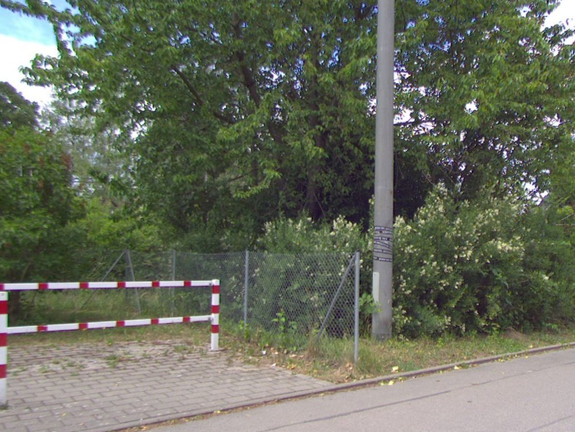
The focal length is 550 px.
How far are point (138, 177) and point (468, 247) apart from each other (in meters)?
7.69

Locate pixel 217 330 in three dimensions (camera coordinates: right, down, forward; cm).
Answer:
(-92, 147, 735)

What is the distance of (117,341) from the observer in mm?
8008

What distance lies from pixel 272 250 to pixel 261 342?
1717 millimetres

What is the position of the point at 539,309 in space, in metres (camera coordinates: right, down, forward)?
(4.86, 1.72, 10.10)

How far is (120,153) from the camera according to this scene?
1524 centimetres

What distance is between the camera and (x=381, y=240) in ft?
25.1

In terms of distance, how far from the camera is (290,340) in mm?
7205

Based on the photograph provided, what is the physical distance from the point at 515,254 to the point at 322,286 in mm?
3295

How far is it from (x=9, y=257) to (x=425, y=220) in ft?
22.1

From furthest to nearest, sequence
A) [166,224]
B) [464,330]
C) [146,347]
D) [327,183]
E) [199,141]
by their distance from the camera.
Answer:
1. [166,224]
2. [327,183]
3. [199,141]
4. [464,330]
5. [146,347]

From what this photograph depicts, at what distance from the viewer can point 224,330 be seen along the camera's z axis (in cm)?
870

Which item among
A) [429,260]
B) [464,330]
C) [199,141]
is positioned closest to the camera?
[429,260]

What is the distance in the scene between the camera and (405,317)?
8433 millimetres

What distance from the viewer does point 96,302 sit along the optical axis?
1200 centimetres

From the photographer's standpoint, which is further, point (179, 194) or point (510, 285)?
point (179, 194)

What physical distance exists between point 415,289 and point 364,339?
1.46 metres

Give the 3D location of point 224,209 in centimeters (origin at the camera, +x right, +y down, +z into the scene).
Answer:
(-156, -15, 1418)

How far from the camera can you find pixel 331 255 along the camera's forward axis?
8030 millimetres

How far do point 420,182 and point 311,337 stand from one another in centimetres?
815

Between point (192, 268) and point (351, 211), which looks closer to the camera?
point (192, 268)

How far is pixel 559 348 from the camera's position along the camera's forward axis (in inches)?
312

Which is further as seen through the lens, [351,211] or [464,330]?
[351,211]
